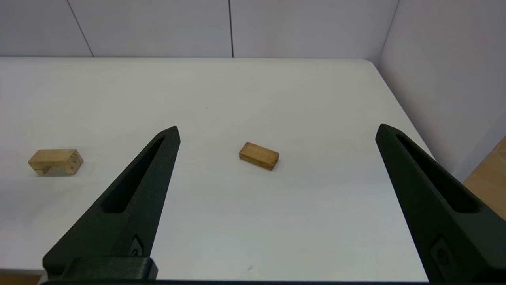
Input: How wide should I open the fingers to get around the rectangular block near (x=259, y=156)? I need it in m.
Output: ~0.034 metres
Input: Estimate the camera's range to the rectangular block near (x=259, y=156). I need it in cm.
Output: ~43.5 centimetres
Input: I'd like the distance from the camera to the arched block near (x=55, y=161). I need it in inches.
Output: ~16.1 inches
